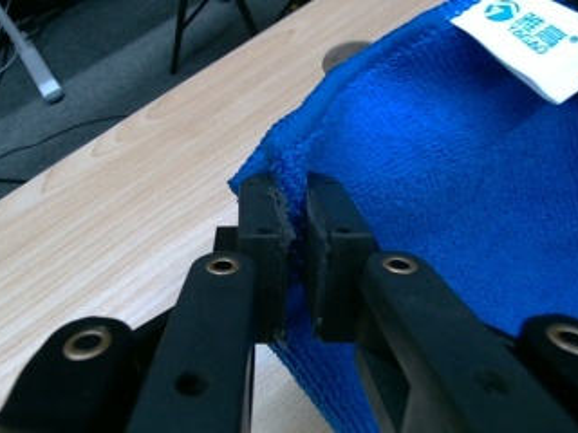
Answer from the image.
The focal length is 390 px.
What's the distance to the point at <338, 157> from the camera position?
Roughly 109 mm
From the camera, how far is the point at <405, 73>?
Roughly 115 mm
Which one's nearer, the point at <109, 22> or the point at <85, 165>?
The point at <85, 165>
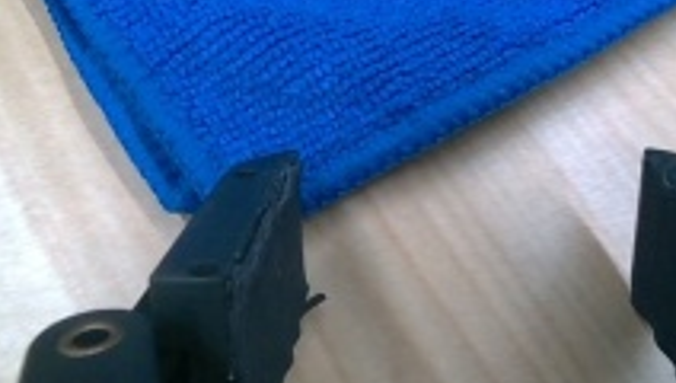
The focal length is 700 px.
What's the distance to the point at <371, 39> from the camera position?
Roughly 123 mm
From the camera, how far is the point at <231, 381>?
Roughly 67 mm
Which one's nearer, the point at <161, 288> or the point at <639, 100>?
The point at <161, 288>
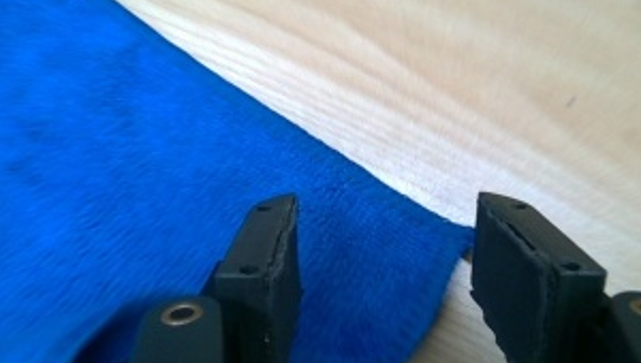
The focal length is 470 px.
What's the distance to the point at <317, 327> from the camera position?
Roughly 118 mm
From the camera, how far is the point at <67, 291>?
Roughly 101 mm
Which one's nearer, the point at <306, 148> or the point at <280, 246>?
The point at <280, 246>
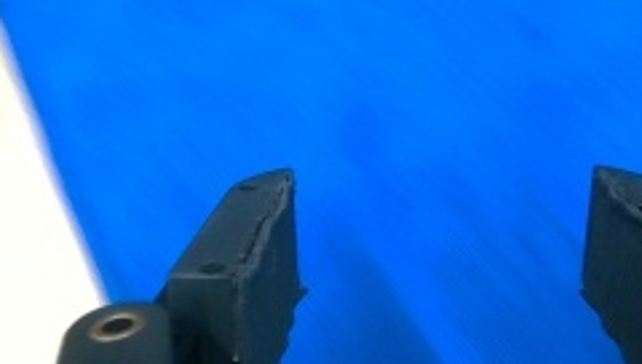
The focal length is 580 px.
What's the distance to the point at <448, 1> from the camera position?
Roughly 206 mm
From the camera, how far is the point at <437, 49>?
Roughly 195 mm
